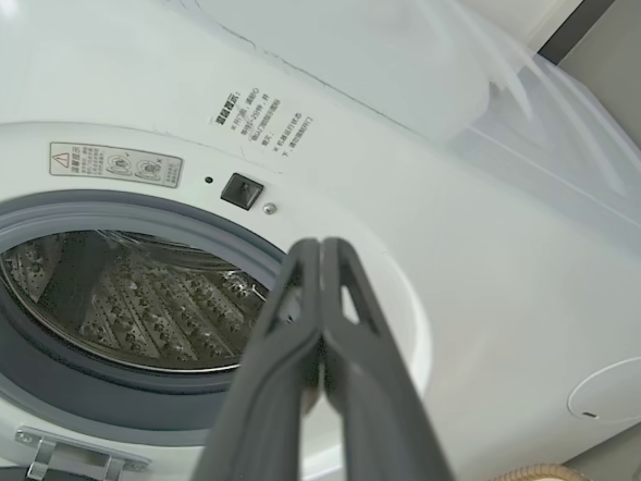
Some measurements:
- nearer the camera, the spot at [126, 90] or the spot at [132, 283]: The spot at [126, 90].
- the spot at [116, 194] distance from the spot at [257, 149]: 0.114 meters.
- distance from camera to the spot at [116, 194]: 0.359 meters.
- range to the spot at [476, 391]: 0.485 meters.
- camera-nearest of the spot at [149, 21] and the spot at [590, 473]: The spot at [149, 21].
- measured distance the spot at [476, 391] to the spot at [149, 21]: 0.398 meters.
